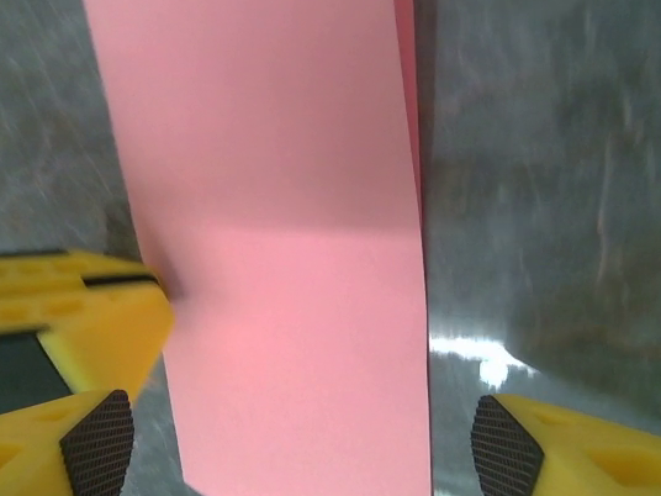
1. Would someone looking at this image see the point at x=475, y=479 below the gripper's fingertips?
yes
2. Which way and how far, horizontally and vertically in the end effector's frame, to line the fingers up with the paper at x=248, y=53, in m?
left by 0.013 m and up by 0.060 m
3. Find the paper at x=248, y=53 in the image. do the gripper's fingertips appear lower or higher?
lower
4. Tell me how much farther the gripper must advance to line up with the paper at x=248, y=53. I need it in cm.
5.6 cm
